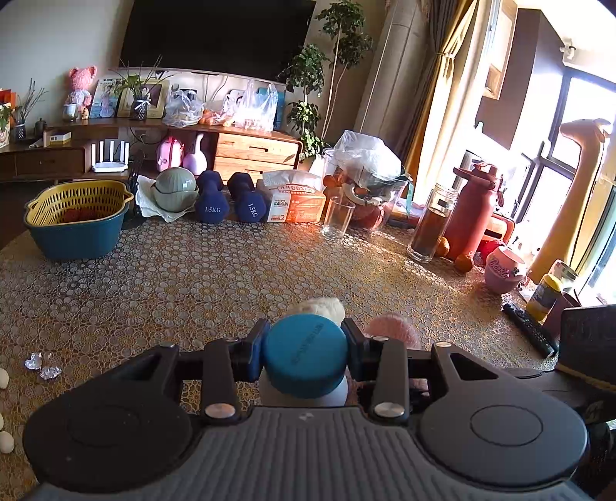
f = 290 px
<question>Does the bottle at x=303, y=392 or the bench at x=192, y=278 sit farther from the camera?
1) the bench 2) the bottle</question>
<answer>1</answer>
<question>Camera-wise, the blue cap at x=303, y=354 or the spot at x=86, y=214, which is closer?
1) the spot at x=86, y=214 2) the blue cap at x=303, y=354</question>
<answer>2</answer>
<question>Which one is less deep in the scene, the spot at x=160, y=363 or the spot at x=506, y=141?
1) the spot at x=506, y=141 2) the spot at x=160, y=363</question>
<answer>2</answer>
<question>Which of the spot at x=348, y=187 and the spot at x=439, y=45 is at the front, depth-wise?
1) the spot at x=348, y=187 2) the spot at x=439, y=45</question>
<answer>1</answer>
